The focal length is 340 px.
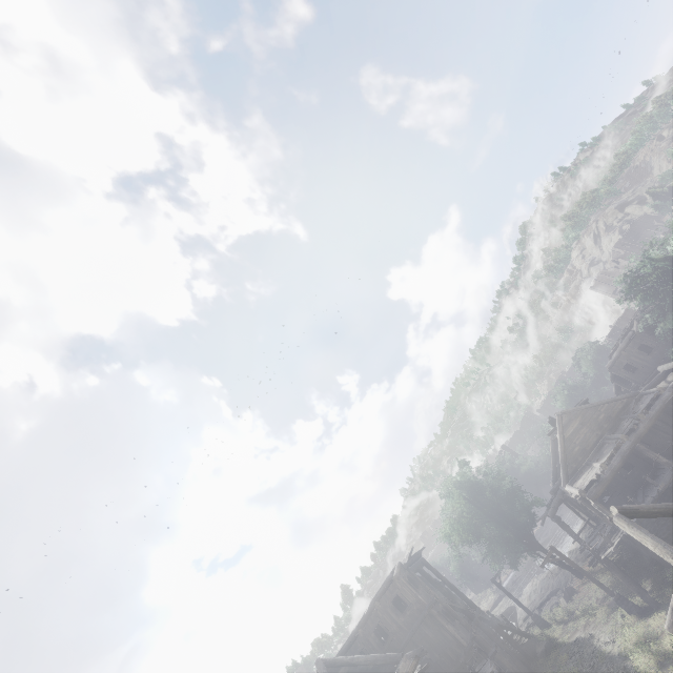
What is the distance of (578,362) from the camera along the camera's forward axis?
71500 millimetres

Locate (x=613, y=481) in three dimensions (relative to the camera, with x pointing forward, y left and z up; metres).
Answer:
(22.70, -18.69, -9.76)

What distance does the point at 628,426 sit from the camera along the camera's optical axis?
22.4 m

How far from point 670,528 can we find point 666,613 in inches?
211

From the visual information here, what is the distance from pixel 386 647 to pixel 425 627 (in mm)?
3100

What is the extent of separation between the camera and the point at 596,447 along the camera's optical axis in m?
23.8

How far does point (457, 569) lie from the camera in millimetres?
65438

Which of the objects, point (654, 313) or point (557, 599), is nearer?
point (654, 313)

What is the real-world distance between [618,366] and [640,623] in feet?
70.1

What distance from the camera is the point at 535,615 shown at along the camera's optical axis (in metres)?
27.8

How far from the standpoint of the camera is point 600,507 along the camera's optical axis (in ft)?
68.3

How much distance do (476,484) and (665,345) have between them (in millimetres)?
20196

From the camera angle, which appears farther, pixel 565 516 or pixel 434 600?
pixel 565 516

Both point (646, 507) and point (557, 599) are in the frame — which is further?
point (557, 599)

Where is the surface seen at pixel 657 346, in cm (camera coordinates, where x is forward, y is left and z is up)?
(2902, -2770, -86)

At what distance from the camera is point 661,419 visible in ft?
85.9

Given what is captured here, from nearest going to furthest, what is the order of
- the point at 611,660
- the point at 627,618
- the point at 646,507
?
the point at 646,507, the point at 611,660, the point at 627,618

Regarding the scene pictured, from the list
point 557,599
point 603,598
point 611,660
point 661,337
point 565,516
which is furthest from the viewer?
point 565,516

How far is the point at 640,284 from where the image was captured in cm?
2819

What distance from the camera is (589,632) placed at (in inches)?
849

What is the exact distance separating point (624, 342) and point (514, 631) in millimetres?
26441

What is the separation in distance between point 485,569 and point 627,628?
67384 mm

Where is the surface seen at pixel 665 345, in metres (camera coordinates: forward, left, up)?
(28.67, -28.00, -0.76)
